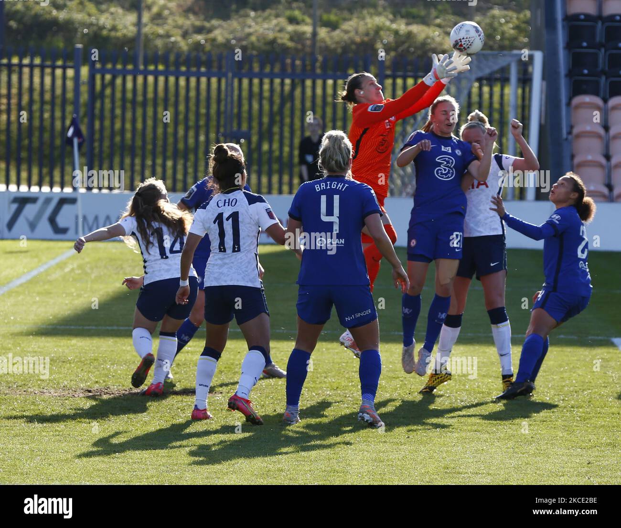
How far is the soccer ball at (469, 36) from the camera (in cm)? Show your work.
Edges: (449, 38), (484, 38)
Actual size ≈ 27.8 cm
Size in the image = 484 - 449 = 35 px
Focal length ≈ 1000 px
Depth = focal length * actual size / size in the image = 1000 * 27.8 / 35 = 794.3 cm
